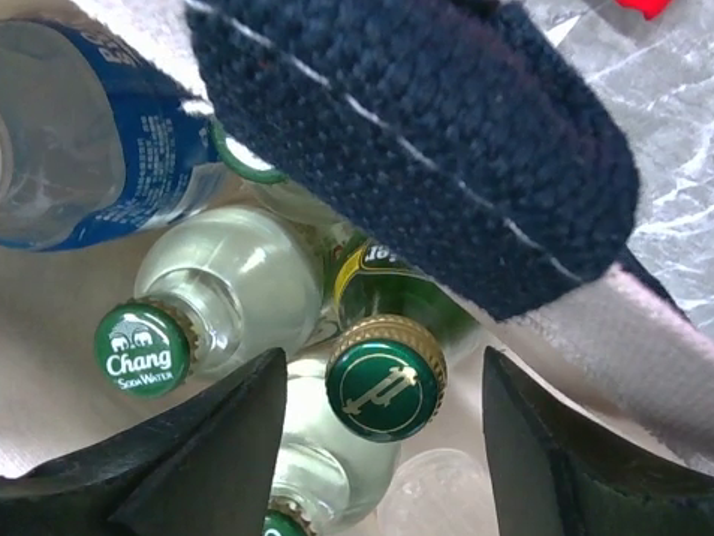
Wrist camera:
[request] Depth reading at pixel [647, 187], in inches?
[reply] I'd estimate 11.3 inches.
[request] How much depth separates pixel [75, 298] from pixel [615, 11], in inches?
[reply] Pixel [615, 11] is 2.6 inches farther back.
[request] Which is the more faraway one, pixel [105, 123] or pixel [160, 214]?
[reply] Probably pixel [160, 214].
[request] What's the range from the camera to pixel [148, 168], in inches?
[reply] Around 6.5 inches.
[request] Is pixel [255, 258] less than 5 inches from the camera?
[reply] No.
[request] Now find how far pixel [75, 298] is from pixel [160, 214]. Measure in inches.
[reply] About 2.0 inches.
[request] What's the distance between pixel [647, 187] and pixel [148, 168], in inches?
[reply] Roughly 9.3 inches in a straight line.
